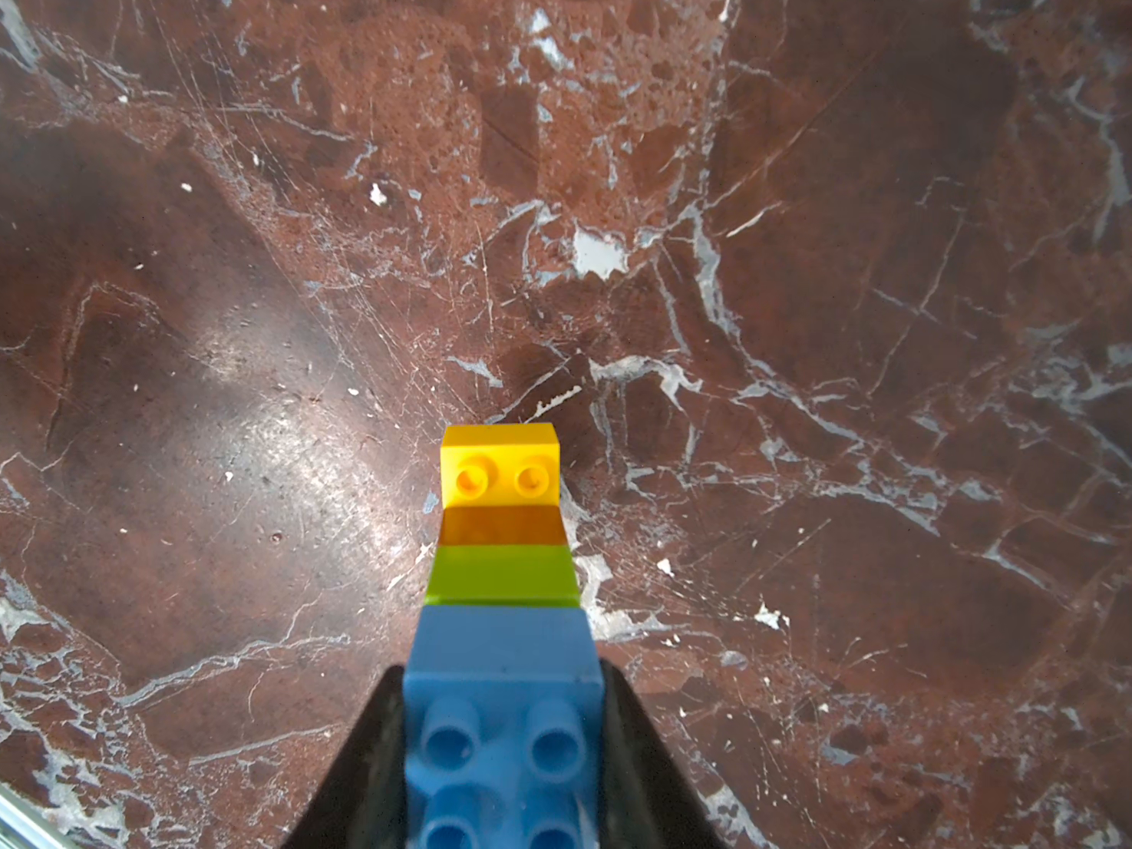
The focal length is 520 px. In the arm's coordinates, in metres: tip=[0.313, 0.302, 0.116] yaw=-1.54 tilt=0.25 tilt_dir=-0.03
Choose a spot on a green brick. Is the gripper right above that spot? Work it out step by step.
Green brick: at (481, 575)
Going straight down, the gripper lands at: (502, 687)
Error right in the picture: about -0.005 m
Error up in the picture: about 0.008 m
Picture right, in the arm's axes = (cos(yaw), sin(yaw)) = (cos(-1.54), sin(-1.54)) = (0.031, -1.000)
Picture up, in the arm's axes = (-sin(yaw), cos(yaw)) = (1.000, 0.031)
Move = error right * picture right + error up * picture up = -0.005 * (0.031, -1.000) + 0.008 * (1.000, 0.031) = (0.008, 0.005) m
Goal = tip + move = (0.313, 0.302) + (0.008, 0.005) = (0.321, 0.307) m
Length of the move = sqrt(0.008^2 + 0.005^2) = 0.009 m
Lined up (within 0.02 m)? 0.009 < 0.02, so yes
